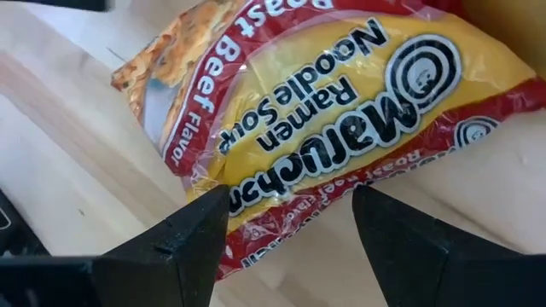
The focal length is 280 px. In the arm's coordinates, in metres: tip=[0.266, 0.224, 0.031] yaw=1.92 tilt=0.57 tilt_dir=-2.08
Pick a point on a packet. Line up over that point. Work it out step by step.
Packet: at (342, 94)
Where the gripper would land: (299, 200)
Offset right in the image ≈ 0.020 m
Offset up in the image ≈ 0.036 m
Image right, in the arm's axes = (cos(yaw), sin(yaw)) = (cos(1.92), sin(1.92)) = (-0.342, 0.940)
Image up, in the arm's axes = (-sin(yaw), cos(yaw)) = (-0.940, -0.342)
Move = offset right × image right + offset up × image up = 0.020 × (-0.342, 0.940) + 0.036 × (-0.940, -0.342) = (-0.041, 0.006) m
Goal = tip + move = (0.266, 0.224) + (-0.041, 0.006) = (0.225, 0.230) m
Length of the move = √((-0.041)² + 0.006²) = 0.041 m
Lined up already (within 0.02 m)? 0.041 ≥ 0.02, so no
